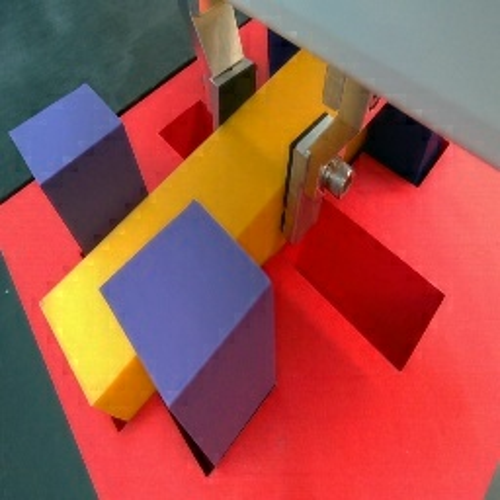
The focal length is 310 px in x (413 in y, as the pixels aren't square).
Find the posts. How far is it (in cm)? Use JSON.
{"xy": [196, 313], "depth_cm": 6.9}
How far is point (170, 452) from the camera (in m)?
0.10
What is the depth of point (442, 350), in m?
0.11
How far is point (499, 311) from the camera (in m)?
0.12
